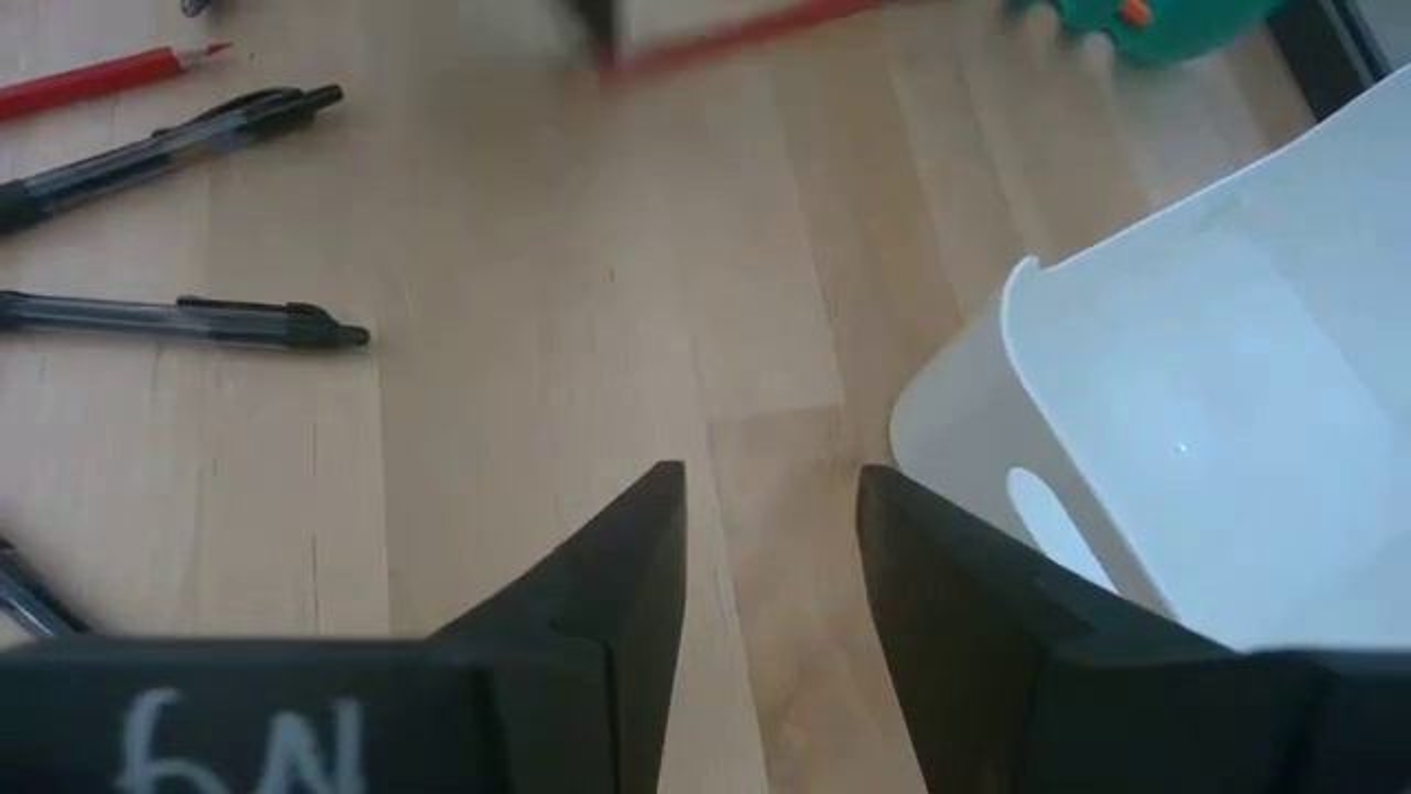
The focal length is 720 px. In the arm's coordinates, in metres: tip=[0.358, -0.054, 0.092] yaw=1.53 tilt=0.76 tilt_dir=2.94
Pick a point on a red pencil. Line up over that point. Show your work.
Red pencil: at (159, 65)
Going straight down, the gripper lands at: (685, 599)
Gap right in the picture ≈ -0.172 m
Gap up in the picture ≈ 0.157 m
Picture right, in the arm's axes = (cos(yaw), sin(yaw)) = (cos(1.53), sin(1.53)) = (0.041, 0.999)
Picture up, in the arm's axes = (-sin(yaw), cos(yaw)) = (-0.999, 0.041)
Move = gap right * picture right + gap up * picture up = -0.172 * (0.041, 0.999) + 0.157 * (-0.999, 0.041) = (-0.164, -0.165) m
New position = tip + move = (0.358, -0.054) + (-0.164, -0.165) = (0.194, -0.219) m
Distance to move = sqrt((-0.164)^2 + (-0.165)^2) = 0.233 m
Lined up before the move (within 0.02 m)? 0.233 >= 0.02, so no
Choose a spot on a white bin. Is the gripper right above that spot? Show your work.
White bin: at (1162, 398)
Going straight down, the gripper lands at: (685, 599)
Gap right in the picture ≈ 0.166 m
Gap up in the picture ≈ 0.072 m
Picture right, in the arm's axes = (cos(yaw), sin(yaw)) = (cos(1.53), sin(1.53)) = (0.041, 0.999)
Picture up, in the arm's axes = (-sin(yaw), cos(yaw)) = (-0.999, 0.041)
Move = gap right * picture right + gap up * picture up = 0.166 * (0.041, 0.999) + 0.072 * (-0.999, 0.041) = (-0.065, 0.169) m
New position = tip + move = (0.358, -0.054) + (-0.065, 0.169) = (0.293, 0.115) m
Distance to move = sqrt((-0.065)^2 + 0.169^2) = 0.181 m
Lined up (within 0.02 m)? 0.181 >= 0.02, so no
